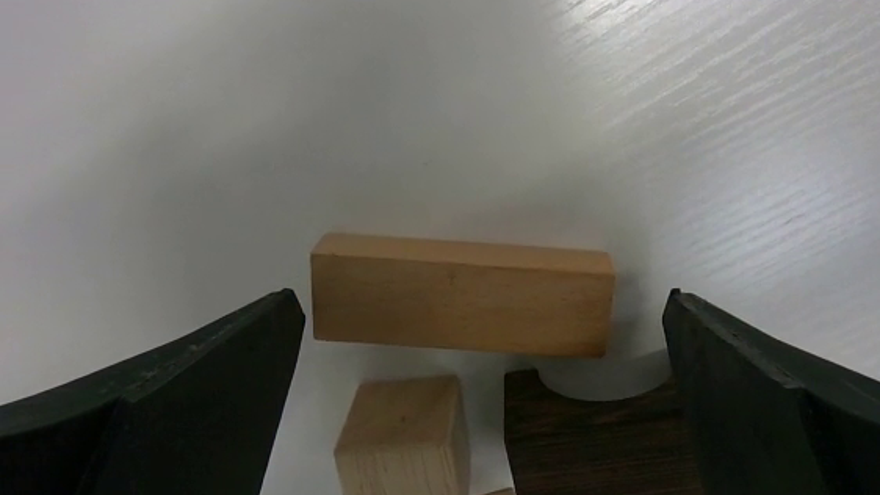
**Question:** which way do i move the gripper sideways to get away from the curved notch?
**Answer:** Left.

**Question:** Which object is closer to the gripper's fingertips in 3D space, the long tan block seen at (462, 295) or the tan cube seen at (404, 453)?
**Answer:** The long tan block.

**Question:** To bring the curved notch over to the long tan block seen at (462, 295), does the robot need to move it down or up in the image?
**Answer:** Up.

